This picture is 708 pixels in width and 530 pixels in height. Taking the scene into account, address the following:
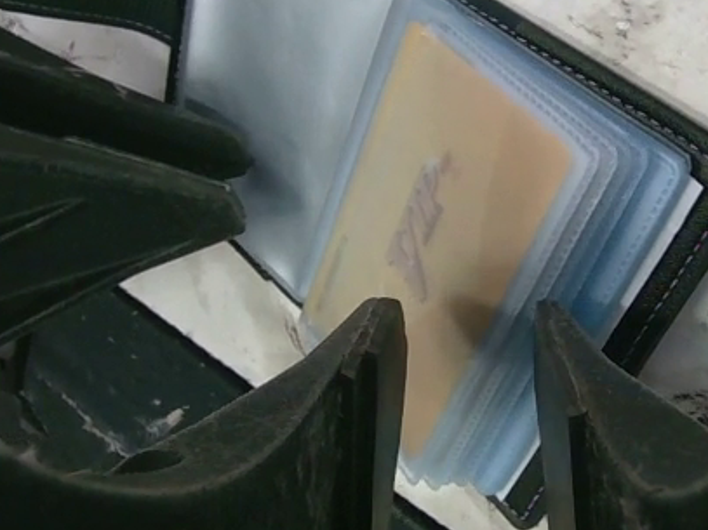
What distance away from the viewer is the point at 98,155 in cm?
18.1

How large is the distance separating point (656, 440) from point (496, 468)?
105 mm

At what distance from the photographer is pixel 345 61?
7.04 inches

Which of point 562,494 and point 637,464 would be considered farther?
point 562,494

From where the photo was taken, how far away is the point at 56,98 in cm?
19.8

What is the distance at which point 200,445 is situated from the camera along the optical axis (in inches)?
3.31

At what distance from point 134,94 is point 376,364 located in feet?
0.383

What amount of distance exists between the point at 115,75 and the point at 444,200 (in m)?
0.144

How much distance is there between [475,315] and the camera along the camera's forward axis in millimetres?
165

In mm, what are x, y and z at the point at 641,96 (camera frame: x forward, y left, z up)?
(135, -54, 32)

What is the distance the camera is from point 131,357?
0.989ft

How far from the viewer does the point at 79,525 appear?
0.159 ft

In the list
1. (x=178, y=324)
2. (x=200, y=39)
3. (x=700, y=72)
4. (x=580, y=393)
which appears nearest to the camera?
(x=580, y=393)

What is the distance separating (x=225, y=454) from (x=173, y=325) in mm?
205

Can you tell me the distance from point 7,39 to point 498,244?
0.131m

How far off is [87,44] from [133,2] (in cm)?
4.5

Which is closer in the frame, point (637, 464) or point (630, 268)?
point (637, 464)

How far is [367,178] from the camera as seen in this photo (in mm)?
182

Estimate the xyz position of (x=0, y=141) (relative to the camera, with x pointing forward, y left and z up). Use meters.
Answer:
(0.173, 0.073, 0.026)

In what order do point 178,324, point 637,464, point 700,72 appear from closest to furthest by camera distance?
point 637,464 < point 700,72 < point 178,324

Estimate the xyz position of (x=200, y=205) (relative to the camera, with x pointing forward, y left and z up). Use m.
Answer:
(0.188, 0.035, 0.014)

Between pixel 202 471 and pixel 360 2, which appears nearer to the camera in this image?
pixel 202 471

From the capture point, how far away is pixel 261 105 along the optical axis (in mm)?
207
